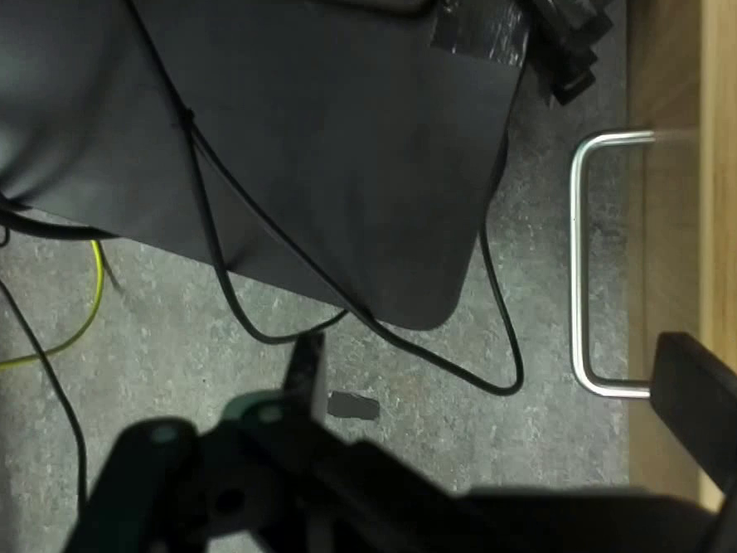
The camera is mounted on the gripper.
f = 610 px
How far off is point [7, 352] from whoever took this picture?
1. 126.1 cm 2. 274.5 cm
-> 1. 126.1 cm
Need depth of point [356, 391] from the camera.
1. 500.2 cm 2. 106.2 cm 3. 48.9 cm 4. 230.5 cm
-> 2. 106.2 cm
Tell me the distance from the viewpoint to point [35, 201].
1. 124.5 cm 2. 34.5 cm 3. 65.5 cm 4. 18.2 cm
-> 2. 34.5 cm
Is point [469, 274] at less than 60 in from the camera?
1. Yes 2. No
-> 1. Yes
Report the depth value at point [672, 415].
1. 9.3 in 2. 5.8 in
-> 2. 5.8 in
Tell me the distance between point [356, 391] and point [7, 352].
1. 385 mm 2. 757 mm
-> 2. 757 mm
